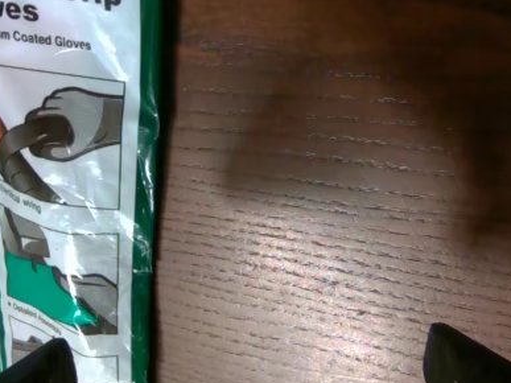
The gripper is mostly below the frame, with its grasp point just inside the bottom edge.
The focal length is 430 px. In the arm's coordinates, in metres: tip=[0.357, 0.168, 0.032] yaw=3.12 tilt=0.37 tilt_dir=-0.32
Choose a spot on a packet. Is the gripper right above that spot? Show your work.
Packet: pixel (12, 143)
Where the gripper would land: (287, 286)
Offset right in the picture ≈ -0.082 m
Offset up in the picture ≈ 0.042 m
Picture right, in the arm's axes = (cos(yaw), sin(yaw)) = (cos(3.12), sin(3.12)) = (-1.000, 0.022)
Picture up, in the arm's axes = (-sin(yaw), cos(yaw)) = (-0.022, -1.000)
Move = offset right * picture right + offset up * picture up = -0.082 * (-1.000, 0.022) + 0.042 * (-0.022, -1.000) = (0.081, -0.044) m
Goal = tip + move = (0.357, 0.168) + (0.081, -0.044) = (0.438, 0.124) m
Distance to move = sqrt(0.081^2 + (-0.044)^2) = 0.092 m
Lined up (within 0.02 m)? 0.092 >= 0.02, so no
